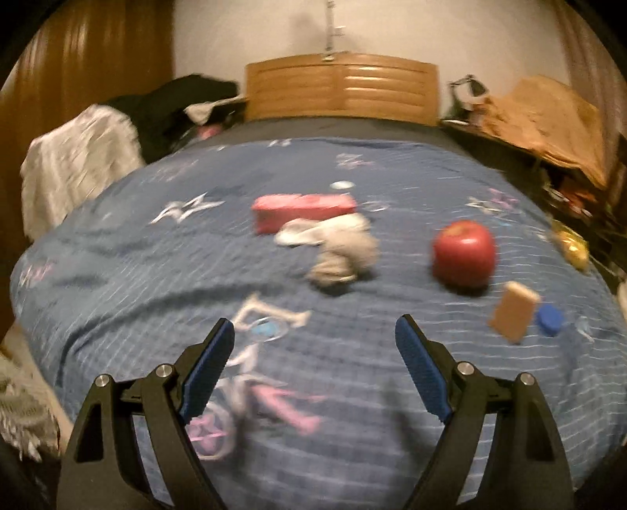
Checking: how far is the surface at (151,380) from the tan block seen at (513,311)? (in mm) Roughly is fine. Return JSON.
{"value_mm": 256}
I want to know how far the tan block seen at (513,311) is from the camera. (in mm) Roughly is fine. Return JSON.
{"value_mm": 160}
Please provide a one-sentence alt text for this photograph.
An open two-fingered gripper faces a bed on which several small items are scattered.
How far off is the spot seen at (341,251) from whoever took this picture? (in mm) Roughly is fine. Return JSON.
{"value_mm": 235}
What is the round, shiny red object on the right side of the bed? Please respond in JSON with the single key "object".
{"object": "apple"}
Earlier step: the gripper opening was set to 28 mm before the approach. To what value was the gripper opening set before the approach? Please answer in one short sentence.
The gripper opening was set to 28 mm.
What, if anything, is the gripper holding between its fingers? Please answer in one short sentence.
The gripper is not holding anything.
